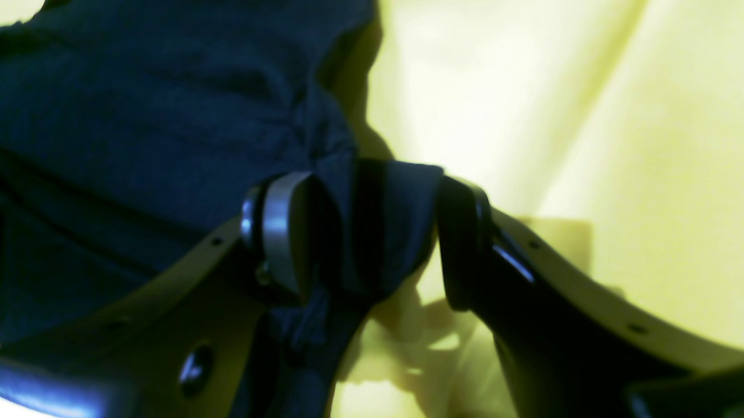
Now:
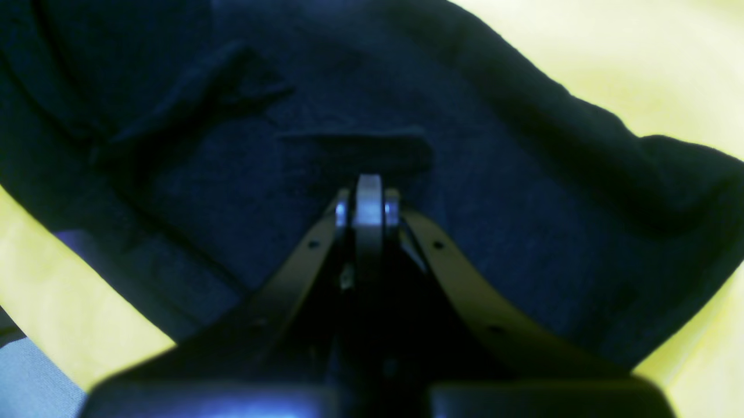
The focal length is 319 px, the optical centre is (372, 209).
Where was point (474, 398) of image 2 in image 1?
on the gripper
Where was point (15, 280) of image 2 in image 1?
out of view
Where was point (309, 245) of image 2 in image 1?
on the gripper
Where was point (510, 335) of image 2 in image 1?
on the gripper
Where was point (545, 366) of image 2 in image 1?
on the gripper
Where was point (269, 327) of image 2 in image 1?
on the gripper
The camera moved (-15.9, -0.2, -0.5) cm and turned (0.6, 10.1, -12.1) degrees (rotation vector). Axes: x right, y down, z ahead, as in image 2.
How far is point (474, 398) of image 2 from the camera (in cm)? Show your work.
Same point in image 1: it moves with the camera, so can't triangulate
Depth by eye ≈ 3.4 cm
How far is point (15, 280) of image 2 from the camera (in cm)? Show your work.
Same point in image 1: out of view, so can't triangulate
Depth by eye ≈ 18.6 cm
